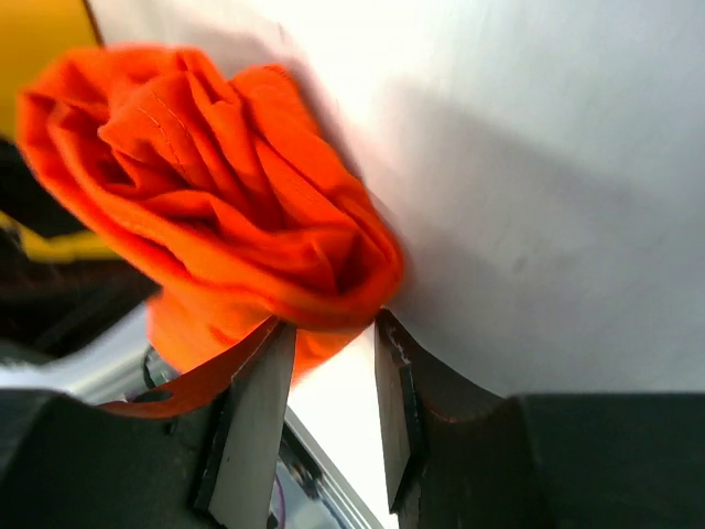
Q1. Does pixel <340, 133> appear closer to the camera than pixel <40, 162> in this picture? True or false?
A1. True.

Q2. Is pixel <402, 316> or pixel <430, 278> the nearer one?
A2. pixel <430, 278>

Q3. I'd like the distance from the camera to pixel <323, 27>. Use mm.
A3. 112

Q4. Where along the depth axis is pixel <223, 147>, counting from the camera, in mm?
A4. 132

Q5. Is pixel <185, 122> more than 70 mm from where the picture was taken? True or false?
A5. True.

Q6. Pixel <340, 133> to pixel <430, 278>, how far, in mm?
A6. 50

